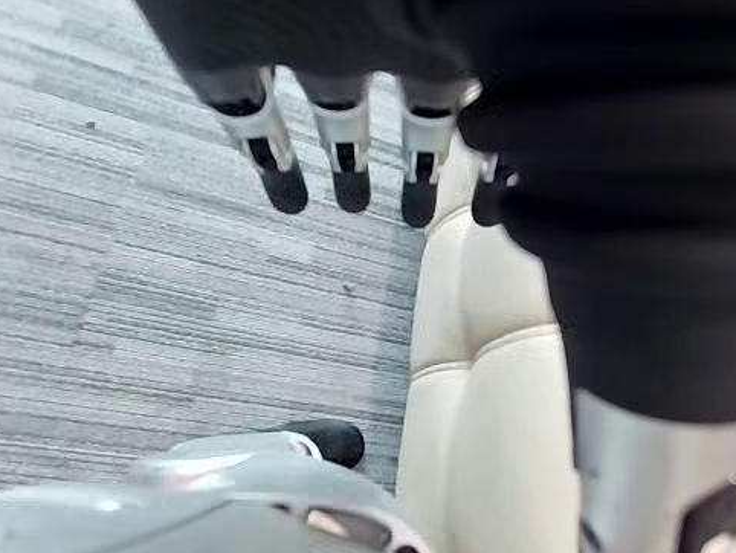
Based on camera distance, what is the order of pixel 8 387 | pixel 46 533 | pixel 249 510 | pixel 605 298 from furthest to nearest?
1. pixel 8 387
2. pixel 249 510
3. pixel 46 533
4. pixel 605 298

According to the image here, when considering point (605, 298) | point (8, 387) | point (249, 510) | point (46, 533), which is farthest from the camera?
point (8, 387)

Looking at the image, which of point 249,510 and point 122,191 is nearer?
point 249,510

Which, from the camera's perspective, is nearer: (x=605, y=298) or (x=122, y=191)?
(x=605, y=298)

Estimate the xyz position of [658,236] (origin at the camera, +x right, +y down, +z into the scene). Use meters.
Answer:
(0.034, -0.005, 0.052)

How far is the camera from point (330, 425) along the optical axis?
585mm

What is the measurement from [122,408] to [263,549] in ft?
1.58

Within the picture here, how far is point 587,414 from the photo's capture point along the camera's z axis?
7.3 centimetres

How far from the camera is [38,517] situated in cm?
12.7

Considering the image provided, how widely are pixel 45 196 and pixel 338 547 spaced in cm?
62.6

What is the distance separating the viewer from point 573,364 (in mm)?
71

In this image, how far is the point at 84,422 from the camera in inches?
21.40

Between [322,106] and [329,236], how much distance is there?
0.55m

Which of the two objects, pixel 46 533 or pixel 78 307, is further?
pixel 78 307

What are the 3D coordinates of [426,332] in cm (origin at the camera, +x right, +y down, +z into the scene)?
(7.0, 6.6, 53.3)

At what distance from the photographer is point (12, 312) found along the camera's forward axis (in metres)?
0.57

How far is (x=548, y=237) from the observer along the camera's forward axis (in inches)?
2.47

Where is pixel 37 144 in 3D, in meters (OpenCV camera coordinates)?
(-0.411, -0.164, 0.642)

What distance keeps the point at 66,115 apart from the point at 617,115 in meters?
0.77

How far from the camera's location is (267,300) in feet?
2.09

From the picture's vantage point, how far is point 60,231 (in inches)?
24.08

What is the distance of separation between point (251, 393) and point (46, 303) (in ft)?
0.82

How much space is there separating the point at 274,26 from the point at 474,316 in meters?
0.42
